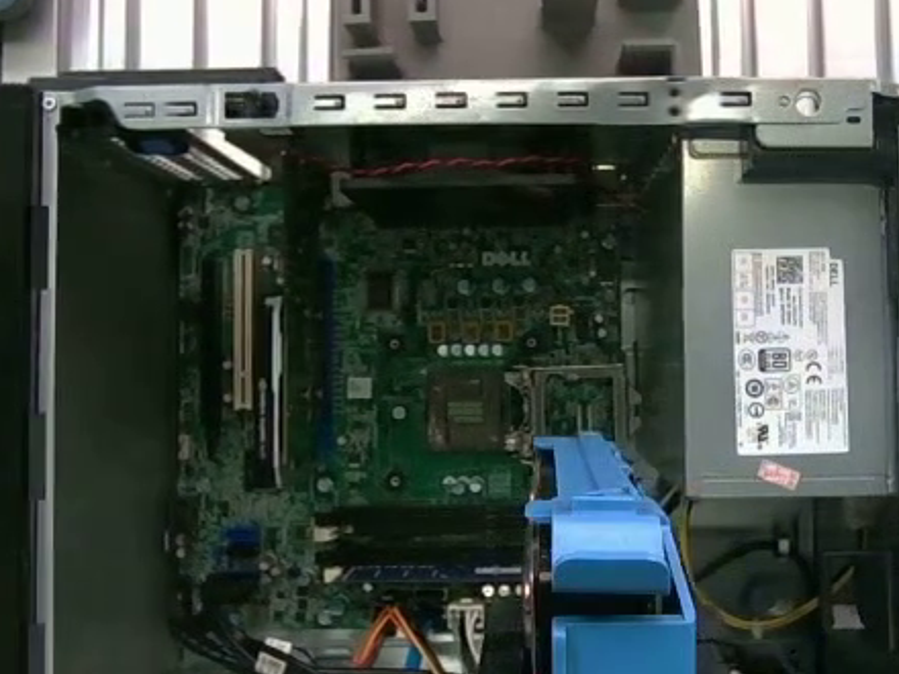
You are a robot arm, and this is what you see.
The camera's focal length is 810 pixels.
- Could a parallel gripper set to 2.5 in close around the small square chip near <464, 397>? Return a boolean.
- True
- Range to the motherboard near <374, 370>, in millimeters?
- Maybe 444 mm.
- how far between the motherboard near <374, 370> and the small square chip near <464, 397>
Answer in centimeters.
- That's roughly 5.1 cm.
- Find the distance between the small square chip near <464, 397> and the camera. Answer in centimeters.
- Roughly 44.2 cm.
